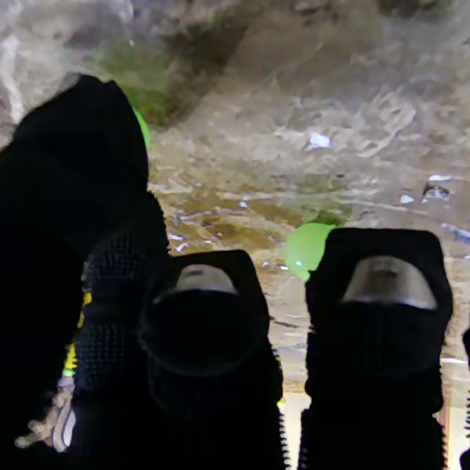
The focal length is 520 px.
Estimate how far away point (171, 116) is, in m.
0.121
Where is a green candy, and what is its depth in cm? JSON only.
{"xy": [305, 244], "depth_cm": 15.6}
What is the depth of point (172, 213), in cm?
17.7
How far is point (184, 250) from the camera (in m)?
0.208
